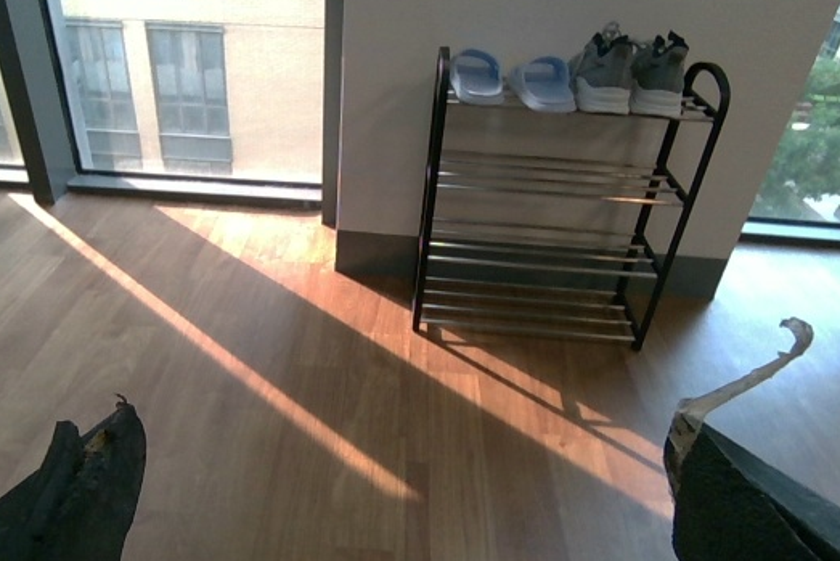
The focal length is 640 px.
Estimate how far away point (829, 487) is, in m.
0.970
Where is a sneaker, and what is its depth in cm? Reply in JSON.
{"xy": [601, 71], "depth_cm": 107.9}
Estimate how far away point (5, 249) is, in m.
1.601
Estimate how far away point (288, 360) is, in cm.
122.1
